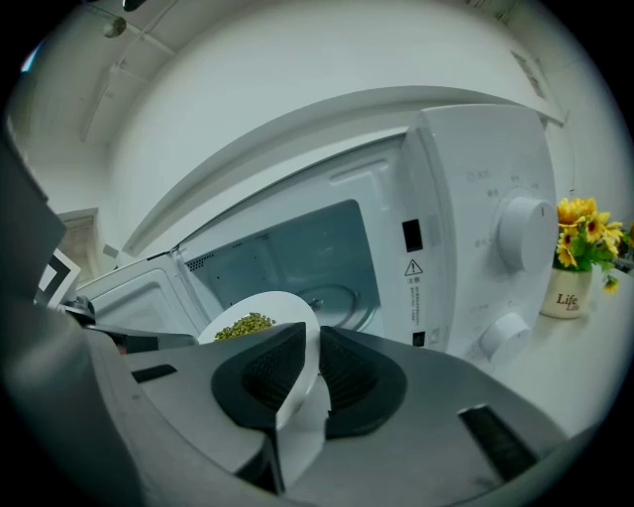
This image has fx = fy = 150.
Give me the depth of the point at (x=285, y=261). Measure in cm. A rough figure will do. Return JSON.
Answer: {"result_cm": 45}
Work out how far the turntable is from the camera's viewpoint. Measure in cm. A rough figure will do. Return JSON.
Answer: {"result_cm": 32}
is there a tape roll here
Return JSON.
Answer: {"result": false}
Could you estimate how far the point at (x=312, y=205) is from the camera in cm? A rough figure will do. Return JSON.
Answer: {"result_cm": 11}
